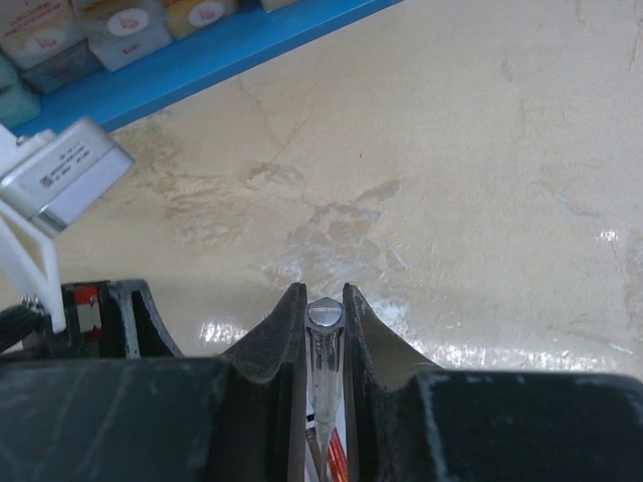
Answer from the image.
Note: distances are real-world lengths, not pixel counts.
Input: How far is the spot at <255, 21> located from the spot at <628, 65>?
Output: Around 12.2 inches
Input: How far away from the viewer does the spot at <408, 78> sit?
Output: Around 12.7 inches
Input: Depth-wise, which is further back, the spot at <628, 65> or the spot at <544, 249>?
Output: The spot at <628, 65>
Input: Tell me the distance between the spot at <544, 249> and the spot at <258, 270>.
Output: Around 7.4 inches
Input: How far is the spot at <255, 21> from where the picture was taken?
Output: Around 14.4 inches
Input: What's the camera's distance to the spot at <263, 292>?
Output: Around 10.7 inches
